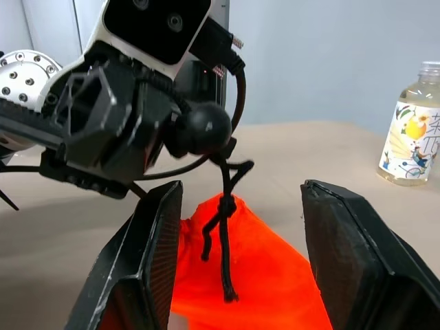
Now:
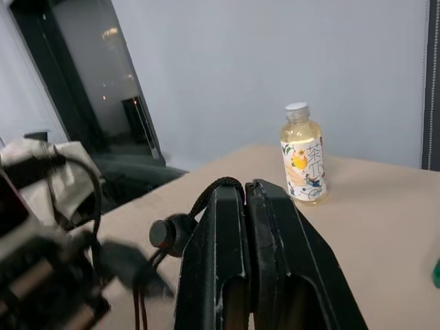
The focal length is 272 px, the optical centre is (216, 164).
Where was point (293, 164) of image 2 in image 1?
[403, 131]
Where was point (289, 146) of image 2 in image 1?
[408, 108]
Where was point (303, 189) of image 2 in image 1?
[403, 163]
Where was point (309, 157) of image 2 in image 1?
[430, 127]
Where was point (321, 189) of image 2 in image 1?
[424, 171]
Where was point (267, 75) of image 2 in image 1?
[378, 53]
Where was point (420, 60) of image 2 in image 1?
out of view
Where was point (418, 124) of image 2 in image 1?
out of view
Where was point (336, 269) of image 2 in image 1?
on the gripper
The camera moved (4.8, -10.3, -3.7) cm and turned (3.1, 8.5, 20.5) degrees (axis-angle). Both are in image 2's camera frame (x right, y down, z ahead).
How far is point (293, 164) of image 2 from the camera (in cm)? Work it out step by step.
Match in image 1: (403, 131)
Lens distortion: small
With the camera's turn undone = (403, 131) rotated by (-3.1, -8.5, -20.5) degrees = (330, 97)
Disparity in y = 97 - 164 = -67 px
Pixels from centre = 97 - 164 = -67 px
Depth = (focal length × move down - pixels from centre × move ahead) / disparity = (272 × (-10.3) - (-67) × (-3.7)) / (-67) = (-2801.6 - 247.9) / (-67) = -3049.5 / (-67) = 45.5 cm
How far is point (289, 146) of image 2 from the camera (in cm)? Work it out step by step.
Match in image 1: (408, 108)
Lens distortion: small
With the camera's turn undone = (408, 108) rotated by (-3.1, -8.5, -20.5) degrees = (326, 76)
Disparity in y = 76 - 146 = -70 px
Pixels from centre = 76 - 164 = -88 px
Depth = (focal length × move down - pixels from centre × move ahead) / disparity = (272 × (-10.3) - (-88) × (-3.7)) / (-70) = (-2801.6 - 325.6) / (-70) = -3127.2 / (-70) = 44.7 cm
